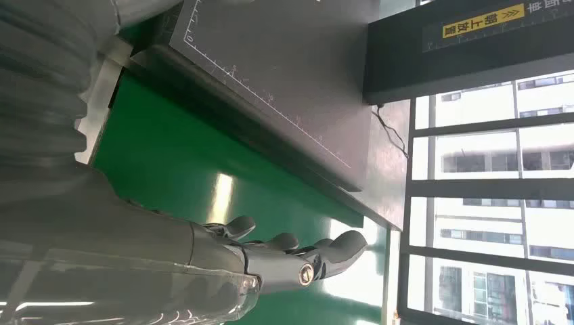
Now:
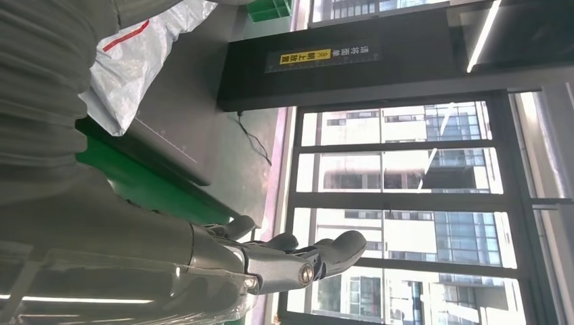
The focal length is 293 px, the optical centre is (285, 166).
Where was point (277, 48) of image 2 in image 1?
[436, 18]
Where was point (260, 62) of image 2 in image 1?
[413, 40]
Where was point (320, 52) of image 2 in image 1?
[506, 11]
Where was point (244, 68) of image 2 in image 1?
[393, 50]
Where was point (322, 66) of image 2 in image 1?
[511, 30]
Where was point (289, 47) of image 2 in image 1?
[454, 13]
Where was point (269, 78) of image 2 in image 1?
[430, 58]
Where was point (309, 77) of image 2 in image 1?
[492, 48]
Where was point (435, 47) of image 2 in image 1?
out of view
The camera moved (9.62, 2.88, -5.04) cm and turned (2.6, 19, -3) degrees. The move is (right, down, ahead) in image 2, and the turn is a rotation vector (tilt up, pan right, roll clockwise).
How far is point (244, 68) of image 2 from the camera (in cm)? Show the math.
Match in image 1: (393, 50)
Lens distortion: small
Without the rotation = (393, 50) rotated by (-2.6, -19, 3) degrees = (296, 75)
Shift in x = 296 - 244 = 52 px
Pixels from centre = 296 - 285 = 11 px
Depth = (focal length × move right - pixels from centre × move ahead) / shift = (293 × 9.62 - 11 × (-5.04)) / 52 = (2818.66 - (-55.44)) / 52 = 2874.1 / 52 = 55.3 cm
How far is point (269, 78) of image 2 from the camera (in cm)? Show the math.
Match in image 1: (430, 58)
Lens distortion: small
Without the rotation = (430, 58) rotated by (-2.6, -19, 3) degrees = (326, 87)
Shift in x = 326 - 269 = 57 px
Pixels from centre = 326 - 285 = 41 px
Depth = (focal length × move right - pixels from centre × move ahead) / shift = (293 × 9.62 - 41 × (-5.04)) / 57 = (2818.66 - (-206.64)) / 57 = 3025.3 / 57 = 53.1 cm
